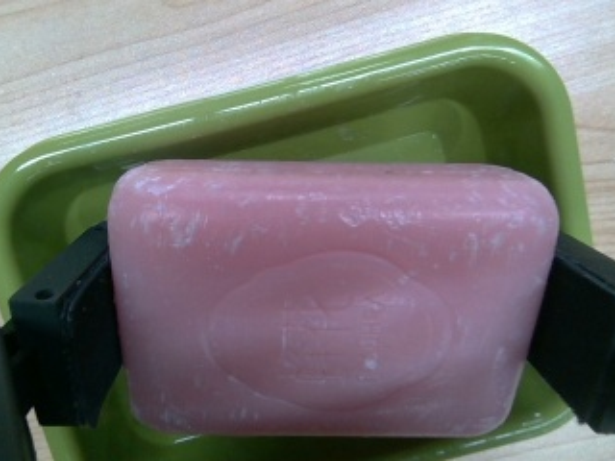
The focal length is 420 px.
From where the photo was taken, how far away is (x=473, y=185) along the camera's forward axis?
0.235 ft

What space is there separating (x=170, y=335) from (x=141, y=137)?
0.04 meters

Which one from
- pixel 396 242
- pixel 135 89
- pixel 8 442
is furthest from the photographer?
pixel 135 89

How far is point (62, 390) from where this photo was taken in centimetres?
6.5

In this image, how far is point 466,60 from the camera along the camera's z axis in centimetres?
8.4

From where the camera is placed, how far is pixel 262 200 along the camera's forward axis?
0.07 m

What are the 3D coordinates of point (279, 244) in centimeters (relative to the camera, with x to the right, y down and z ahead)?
(-0.5, 0.2, 6.8)

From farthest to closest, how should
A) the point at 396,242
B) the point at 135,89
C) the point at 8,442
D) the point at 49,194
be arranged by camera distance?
the point at 135,89 > the point at 49,194 > the point at 396,242 > the point at 8,442

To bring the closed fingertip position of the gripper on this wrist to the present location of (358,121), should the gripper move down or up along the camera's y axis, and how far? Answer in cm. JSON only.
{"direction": "up", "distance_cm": 3.5}

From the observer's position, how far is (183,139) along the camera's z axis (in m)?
0.08

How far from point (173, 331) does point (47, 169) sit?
44mm

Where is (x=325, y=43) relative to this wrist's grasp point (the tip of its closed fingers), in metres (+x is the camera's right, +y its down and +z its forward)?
(0.005, -0.061, 0.005)

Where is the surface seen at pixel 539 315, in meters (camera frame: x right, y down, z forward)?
(0.044, 0.016, 0.083)

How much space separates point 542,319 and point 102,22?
131mm

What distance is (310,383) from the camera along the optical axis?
3.01 inches

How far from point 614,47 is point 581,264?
8.9 cm

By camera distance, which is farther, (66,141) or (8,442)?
(66,141)

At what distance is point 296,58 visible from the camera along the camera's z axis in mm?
119

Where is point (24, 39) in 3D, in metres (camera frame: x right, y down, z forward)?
(-0.081, -0.055, 0.112)

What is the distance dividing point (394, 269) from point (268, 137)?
49 mm

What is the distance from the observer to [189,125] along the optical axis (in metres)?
0.08

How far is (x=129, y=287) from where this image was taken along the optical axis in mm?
71

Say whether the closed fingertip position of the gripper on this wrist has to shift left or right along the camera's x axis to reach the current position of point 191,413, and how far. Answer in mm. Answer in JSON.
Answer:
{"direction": "left", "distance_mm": 22}

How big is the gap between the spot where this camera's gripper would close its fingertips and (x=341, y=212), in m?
0.05

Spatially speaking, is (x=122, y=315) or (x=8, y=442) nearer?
(x=8, y=442)

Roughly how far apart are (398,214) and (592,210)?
9.7 cm

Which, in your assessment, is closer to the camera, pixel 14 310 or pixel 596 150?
pixel 14 310
